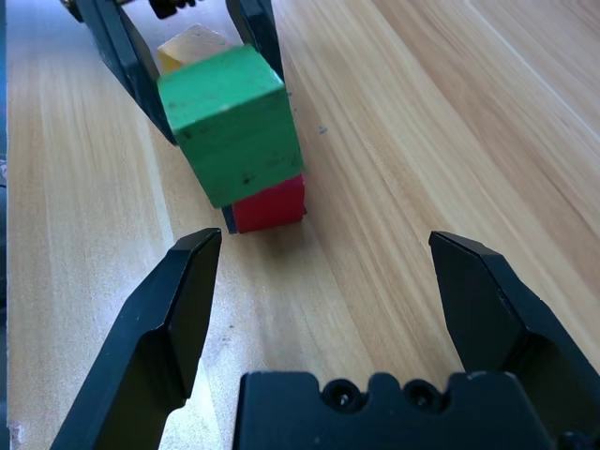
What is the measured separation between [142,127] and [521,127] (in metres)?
0.271

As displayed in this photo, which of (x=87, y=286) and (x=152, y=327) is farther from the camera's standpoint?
(x=87, y=286)

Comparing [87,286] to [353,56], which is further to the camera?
[353,56]

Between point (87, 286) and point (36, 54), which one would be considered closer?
point (87, 286)

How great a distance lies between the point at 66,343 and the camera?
18.4 centimetres

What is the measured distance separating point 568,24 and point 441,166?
219 millimetres

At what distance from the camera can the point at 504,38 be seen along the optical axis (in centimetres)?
31.6

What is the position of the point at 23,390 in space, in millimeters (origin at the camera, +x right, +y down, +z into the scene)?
(-127, 78, 172)

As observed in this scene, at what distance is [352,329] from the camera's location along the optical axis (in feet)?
0.633

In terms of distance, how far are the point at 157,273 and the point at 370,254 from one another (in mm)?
145

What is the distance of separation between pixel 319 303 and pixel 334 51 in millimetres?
211

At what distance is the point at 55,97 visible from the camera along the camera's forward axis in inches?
10.49

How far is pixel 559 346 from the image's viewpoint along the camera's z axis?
0.074 meters

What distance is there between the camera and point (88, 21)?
0.138m

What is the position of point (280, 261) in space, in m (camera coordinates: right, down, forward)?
(-0.008, 0.021, 0.211)

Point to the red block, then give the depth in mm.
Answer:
(269, 203), 199 mm

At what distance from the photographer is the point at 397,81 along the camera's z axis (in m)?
0.287

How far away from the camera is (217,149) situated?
0.128m
